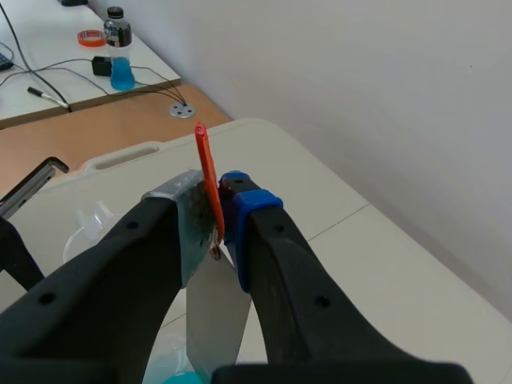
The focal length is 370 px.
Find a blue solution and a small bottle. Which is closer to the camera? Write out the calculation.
Blue solution: at (121, 77), depth ≈ 105.6 cm
Small bottle: at (118, 28), depth ≈ 93.6 cm
Compare the depths: 93.6 < 105.6
Closer to the camera: small bottle
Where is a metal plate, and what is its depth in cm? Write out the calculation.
Location: (183, 112)
Edge pixels: (168, 110), (196, 110)
Size in pixels = 196 - 168 = 28 px
Physical size ≈ 7.7 cm
Distance = focal length · physical size / size in pixels = 370 · 7.7 / 28 = 101.8 cm
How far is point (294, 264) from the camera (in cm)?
7.6
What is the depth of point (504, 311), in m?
0.611
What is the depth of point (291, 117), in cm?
85.8
